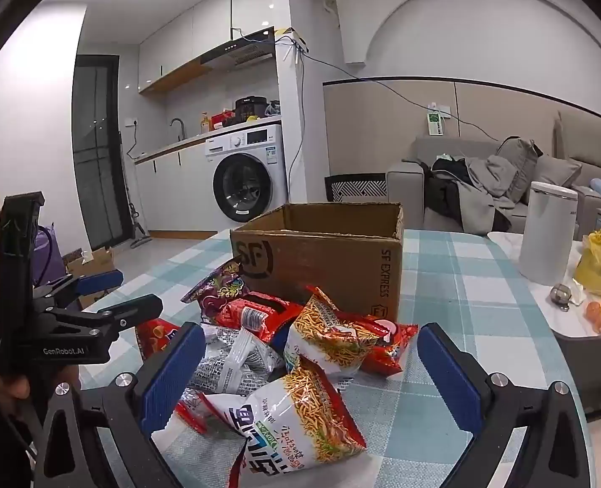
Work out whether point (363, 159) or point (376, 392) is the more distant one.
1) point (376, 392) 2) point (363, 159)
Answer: 2
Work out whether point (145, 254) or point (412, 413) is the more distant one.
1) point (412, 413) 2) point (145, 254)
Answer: 2
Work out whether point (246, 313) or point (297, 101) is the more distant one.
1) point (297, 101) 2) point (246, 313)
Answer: 1
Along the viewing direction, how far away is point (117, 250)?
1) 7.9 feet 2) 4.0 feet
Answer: 1
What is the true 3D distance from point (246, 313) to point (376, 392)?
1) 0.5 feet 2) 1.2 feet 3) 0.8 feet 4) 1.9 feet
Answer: 1
